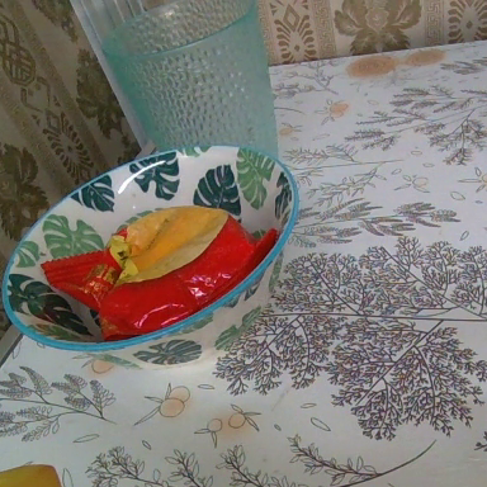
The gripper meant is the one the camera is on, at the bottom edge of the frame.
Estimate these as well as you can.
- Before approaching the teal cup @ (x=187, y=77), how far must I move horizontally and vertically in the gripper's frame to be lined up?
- left 0.052 metres / up 0.067 metres
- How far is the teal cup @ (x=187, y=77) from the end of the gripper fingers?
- 0.193 metres
